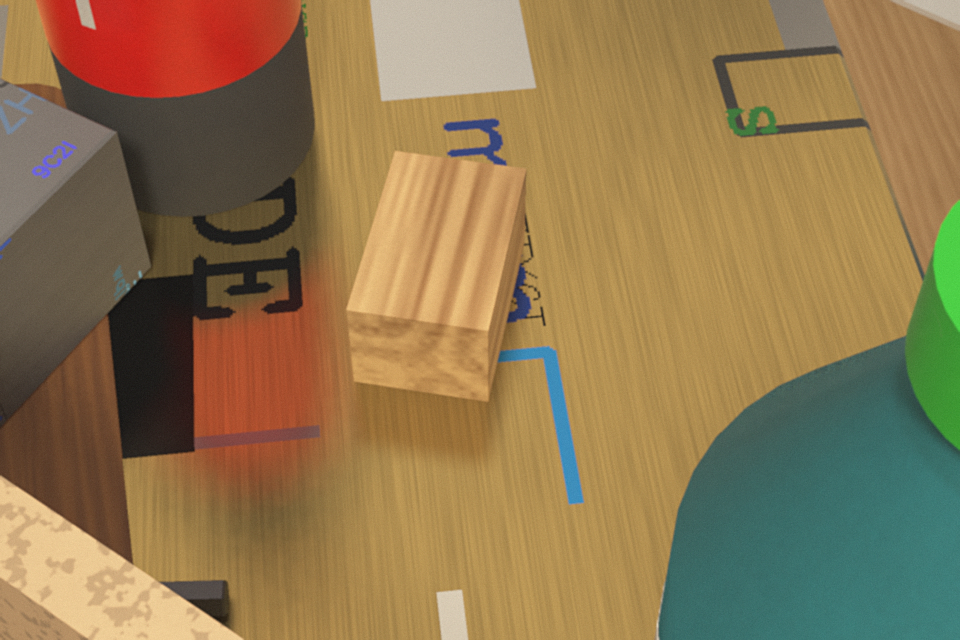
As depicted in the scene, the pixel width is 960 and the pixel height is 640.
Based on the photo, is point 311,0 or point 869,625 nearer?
point 869,625

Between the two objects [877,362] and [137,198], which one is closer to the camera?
[877,362]

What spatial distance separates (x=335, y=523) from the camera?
1.126 ft

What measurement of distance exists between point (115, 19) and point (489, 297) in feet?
0.326

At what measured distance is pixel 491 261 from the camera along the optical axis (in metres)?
0.354

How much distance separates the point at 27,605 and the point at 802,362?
213mm

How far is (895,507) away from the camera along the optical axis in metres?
0.162

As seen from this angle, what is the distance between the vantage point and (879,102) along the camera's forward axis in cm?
158.0

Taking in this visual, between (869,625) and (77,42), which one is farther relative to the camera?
(77,42)

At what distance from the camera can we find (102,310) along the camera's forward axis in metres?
0.375

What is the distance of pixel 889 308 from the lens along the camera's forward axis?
378mm

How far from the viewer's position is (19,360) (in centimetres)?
35.3

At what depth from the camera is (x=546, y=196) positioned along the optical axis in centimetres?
40.1

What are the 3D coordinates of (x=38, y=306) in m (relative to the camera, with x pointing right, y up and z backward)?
(-0.095, 0.003, -0.351)

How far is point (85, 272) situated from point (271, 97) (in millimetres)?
60

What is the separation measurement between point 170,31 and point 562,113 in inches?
4.38

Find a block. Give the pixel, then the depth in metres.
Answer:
(438,276), 0.351 metres

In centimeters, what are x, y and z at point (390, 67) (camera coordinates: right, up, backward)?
(-2.4, 6.7, -42.9)
